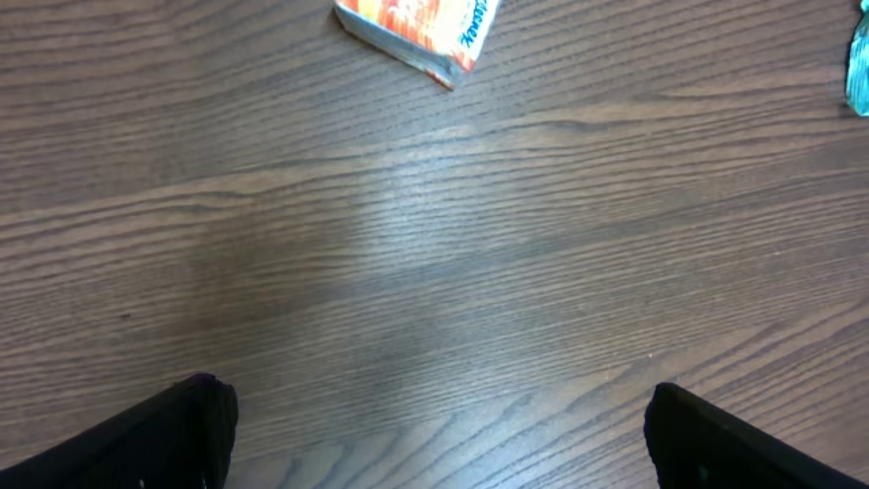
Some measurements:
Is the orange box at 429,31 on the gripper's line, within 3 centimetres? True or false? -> false
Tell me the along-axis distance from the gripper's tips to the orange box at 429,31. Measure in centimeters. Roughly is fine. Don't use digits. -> seventeen centimetres
